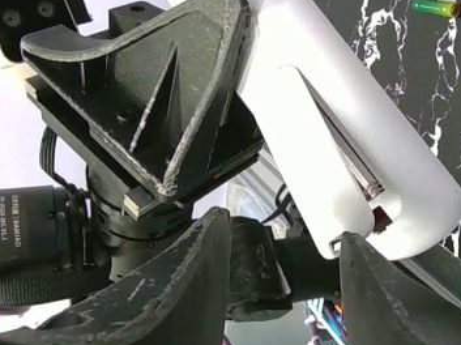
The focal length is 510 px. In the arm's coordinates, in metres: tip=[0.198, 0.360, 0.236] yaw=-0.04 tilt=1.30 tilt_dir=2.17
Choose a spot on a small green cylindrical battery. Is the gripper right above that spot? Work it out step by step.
Small green cylindrical battery: pixel (448, 9)
Spot straight below the gripper: (389, 238)
Gap right in the image ≈ -0.144 m, after correcting for the viewing angle (in raw pixels, the point is right of the landing spot)
Gap up in the image ≈ 0.142 m
Image right, in the arm's axes = (cos(yaw), sin(yaw)) = (cos(-0.04), sin(-0.04)) = (0.999, -0.040)
Image up, in the arm's axes = (-sin(yaw), cos(yaw)) = (0.040, 0.999)
Move = gap right × image right + gap up × image up = -0.144 × (0.999, -0.040) + 0.142 × (0.040, 0.999) = (-0.138, 0.148) m
New position = tip + move = (0.198, 0.360) + (-0.138, 0.148) = (0.060, 0.508) m
Length of the move = √((-0.138)² + 0.148²) = 0.202 m
Lined up (within 0.02 m)? 0.202 ≥ 0.02, so no
